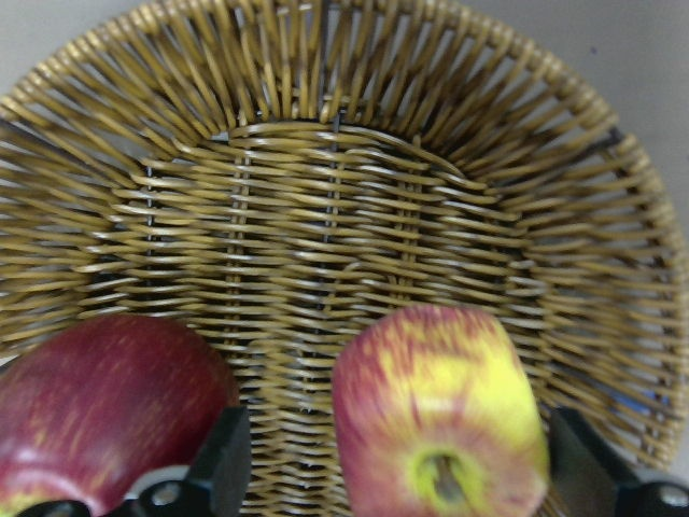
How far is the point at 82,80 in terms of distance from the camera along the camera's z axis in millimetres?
145

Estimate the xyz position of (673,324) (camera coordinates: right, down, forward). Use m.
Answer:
(0.105, 0.022, 0.165)

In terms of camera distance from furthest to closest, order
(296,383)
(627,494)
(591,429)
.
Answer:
(296,383), (591,429), (627,494)

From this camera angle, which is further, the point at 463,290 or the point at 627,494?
the point at 463,290

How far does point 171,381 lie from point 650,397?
161mm

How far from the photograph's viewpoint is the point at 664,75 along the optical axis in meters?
0.179

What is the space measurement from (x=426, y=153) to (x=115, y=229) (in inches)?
4.64

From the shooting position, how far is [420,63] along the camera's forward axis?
0.493 feet

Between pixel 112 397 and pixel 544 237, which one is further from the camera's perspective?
pixel 544 237

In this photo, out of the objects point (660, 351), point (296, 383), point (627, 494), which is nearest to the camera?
point (627, 494)

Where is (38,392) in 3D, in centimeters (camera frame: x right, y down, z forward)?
(-8.3, 3.5, 13.1)

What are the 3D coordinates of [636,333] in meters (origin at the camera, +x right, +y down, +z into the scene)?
(0.099, 0.026, 0.175)

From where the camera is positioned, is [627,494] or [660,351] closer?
[627,494]

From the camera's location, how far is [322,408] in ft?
0.683

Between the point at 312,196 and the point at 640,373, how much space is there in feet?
0.435

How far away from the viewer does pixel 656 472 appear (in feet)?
0.337

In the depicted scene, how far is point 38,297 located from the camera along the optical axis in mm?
179

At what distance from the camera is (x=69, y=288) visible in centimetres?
18.5

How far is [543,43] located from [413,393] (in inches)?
5.11

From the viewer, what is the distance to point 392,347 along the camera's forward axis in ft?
0.433

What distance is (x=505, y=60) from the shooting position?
0.141 metres

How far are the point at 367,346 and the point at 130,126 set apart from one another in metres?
0.107

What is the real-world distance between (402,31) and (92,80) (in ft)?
0.300
